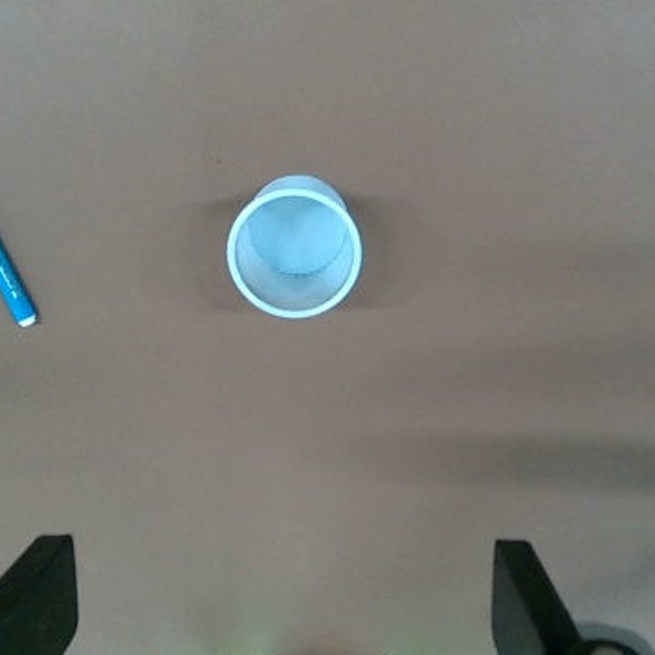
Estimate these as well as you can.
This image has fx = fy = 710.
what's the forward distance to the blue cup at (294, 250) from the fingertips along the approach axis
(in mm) I'd say 418 mm.
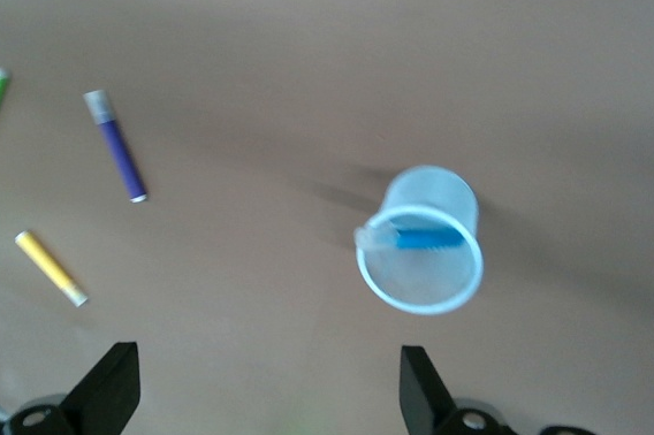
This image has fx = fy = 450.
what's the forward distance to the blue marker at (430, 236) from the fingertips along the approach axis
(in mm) I'd say 201 mm.
